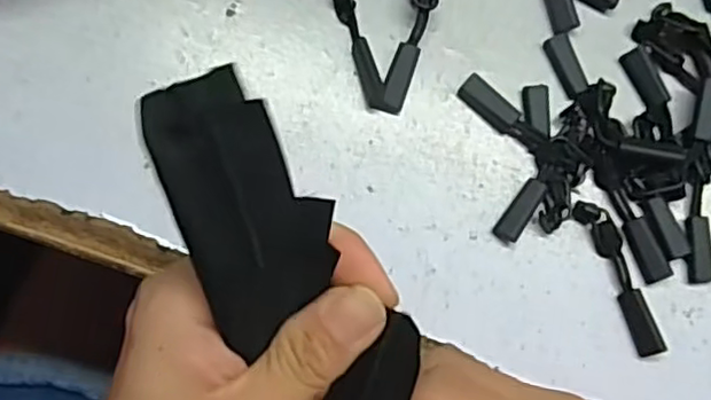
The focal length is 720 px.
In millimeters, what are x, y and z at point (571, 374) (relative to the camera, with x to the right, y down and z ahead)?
(76, 61, 249)

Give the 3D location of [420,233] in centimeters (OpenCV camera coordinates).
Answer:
(2.3, 1.2, 25.6)

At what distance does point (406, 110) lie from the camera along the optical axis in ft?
0.87

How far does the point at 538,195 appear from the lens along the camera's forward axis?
255 millimetres

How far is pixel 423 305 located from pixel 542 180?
0.205 feet

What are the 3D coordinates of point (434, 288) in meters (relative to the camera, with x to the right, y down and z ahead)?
(0.028, 0.031, 0.253)

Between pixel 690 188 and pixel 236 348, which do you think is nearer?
pixel 236 348

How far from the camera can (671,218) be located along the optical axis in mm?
257

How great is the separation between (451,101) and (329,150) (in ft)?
0.16

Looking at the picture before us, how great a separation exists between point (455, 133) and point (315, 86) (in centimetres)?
5.4

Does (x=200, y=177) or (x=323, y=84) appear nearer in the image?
(x=200, y=177)

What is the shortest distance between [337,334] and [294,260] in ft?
0.08

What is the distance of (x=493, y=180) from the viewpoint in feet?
0.85

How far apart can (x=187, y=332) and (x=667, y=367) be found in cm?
17.0

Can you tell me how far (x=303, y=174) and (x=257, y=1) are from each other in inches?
2.66

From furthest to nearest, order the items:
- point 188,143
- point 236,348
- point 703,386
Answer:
point 703,386 > point 236,348 > point 188,143

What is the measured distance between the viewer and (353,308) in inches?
7.54

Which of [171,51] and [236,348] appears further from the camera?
[171,51]

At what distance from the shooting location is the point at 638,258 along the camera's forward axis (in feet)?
0.84

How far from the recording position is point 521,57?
269 mm

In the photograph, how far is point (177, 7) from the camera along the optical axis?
0.27 meters

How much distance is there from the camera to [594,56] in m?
0.27

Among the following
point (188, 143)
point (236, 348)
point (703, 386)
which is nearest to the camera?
point (188, 143)
